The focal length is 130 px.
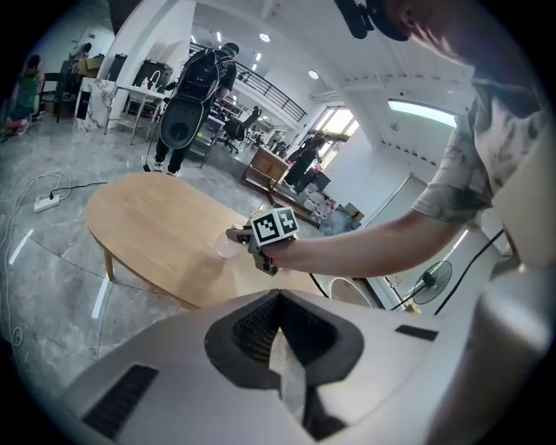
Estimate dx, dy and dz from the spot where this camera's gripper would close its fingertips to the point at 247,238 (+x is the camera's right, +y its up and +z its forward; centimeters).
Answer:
(-8.6, 1.5, 21.0)

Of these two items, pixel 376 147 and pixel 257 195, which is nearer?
pixel 257 195

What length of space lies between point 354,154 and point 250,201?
3.563 m

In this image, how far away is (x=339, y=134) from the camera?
446.1 centimetres

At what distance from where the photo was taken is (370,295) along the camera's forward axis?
2.232 metres

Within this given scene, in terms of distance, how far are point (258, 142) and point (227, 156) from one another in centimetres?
352.8

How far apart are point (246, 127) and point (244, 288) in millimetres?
3177

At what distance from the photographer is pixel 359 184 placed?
3.191 metres

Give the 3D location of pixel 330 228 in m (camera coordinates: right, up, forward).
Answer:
(1.257, -0.121, 3.047)

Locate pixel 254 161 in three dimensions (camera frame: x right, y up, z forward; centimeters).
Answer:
(-43.3, 114.4, 226.9)

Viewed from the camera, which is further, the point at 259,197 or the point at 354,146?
the point at 354,146

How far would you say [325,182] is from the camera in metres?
3.612

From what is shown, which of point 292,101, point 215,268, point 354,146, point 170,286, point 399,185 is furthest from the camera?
point 292,101

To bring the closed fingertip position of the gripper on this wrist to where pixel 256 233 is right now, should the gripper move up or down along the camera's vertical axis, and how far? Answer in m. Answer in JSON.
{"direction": "up", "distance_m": 0.031}

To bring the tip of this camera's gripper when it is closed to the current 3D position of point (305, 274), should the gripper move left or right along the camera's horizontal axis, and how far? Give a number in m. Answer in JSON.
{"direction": "right", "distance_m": 0.136}

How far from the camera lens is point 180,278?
29.5 cm

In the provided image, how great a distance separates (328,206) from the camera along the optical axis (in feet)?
10.526

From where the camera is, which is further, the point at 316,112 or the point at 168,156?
the point at 316,112

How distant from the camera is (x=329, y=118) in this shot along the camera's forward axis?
5.092 m

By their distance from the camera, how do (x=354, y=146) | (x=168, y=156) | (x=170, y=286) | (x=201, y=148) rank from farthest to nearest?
(x=354, y=146)
(x=201, y=148)
(x=168, y=156)
(x=170, y=286)

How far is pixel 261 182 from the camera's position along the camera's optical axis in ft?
9.045

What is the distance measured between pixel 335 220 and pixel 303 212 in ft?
2.613

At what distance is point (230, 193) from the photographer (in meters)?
1.923

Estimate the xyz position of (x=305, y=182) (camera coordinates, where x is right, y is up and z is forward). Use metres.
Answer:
(0.789, 1.211, 3.725)

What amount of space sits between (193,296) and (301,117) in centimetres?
902.9

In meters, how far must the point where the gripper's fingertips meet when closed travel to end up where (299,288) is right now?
0.520

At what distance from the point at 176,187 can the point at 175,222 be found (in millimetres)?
247
